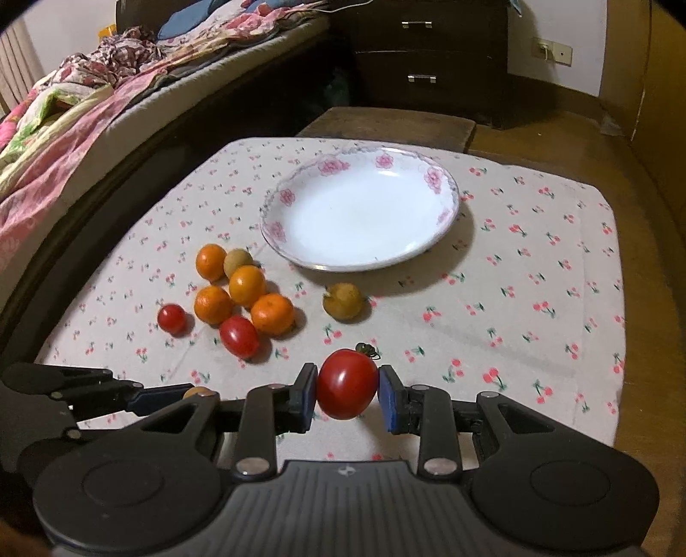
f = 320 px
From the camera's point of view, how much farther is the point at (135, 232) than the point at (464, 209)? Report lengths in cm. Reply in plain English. The point at (135, 232) sits 8.3 cm further back.
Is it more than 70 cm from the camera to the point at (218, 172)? Nope.
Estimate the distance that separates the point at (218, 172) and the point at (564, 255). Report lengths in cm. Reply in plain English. Somewhere around 46.6 cm.
